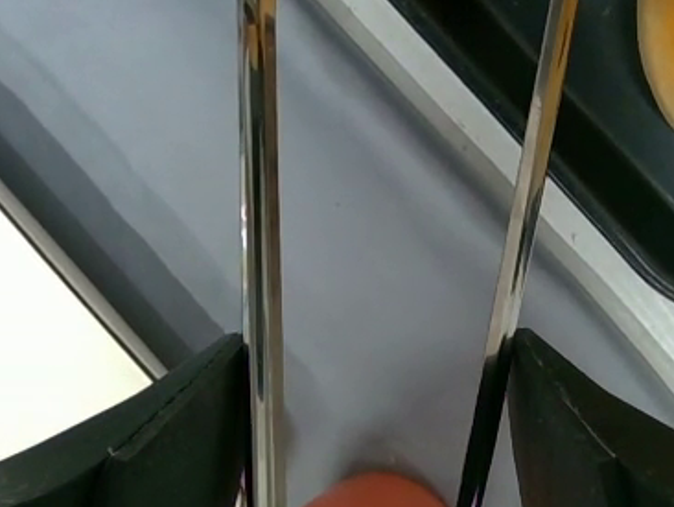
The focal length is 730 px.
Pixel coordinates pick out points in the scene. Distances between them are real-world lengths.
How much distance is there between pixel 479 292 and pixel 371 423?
7.2cm

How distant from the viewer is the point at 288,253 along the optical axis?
0.882 ft

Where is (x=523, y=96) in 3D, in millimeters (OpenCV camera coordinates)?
(54, -45, 206)

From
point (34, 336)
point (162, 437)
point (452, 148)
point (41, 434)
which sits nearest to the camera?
point (162, 437)

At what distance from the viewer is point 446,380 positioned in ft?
0.84

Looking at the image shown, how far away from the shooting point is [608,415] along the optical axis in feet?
0.31

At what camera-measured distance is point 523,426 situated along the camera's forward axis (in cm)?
12.4

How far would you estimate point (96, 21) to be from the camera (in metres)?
0.28

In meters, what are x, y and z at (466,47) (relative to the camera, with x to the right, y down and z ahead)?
(0.037, -0.058, 0.204)

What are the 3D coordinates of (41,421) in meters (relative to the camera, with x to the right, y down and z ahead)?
(-0.131, 0.075, 0.336)

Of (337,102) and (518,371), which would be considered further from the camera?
(337,102)

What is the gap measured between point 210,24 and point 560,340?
0.16 meters

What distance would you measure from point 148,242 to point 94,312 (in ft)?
0.11

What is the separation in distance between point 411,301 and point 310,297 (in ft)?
0.13

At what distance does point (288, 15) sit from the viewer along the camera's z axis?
239 mm

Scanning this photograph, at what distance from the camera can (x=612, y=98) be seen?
20.9cm

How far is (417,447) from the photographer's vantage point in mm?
271

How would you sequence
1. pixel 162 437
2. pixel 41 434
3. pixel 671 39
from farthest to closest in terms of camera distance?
pixel 41 434 > pixel 671 39 > pixel 162 437

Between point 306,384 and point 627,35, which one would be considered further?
point 306,384

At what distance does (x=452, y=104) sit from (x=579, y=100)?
4.0 centimetres

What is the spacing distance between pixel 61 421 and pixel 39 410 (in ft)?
0.04

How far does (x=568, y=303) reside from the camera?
22.5cm
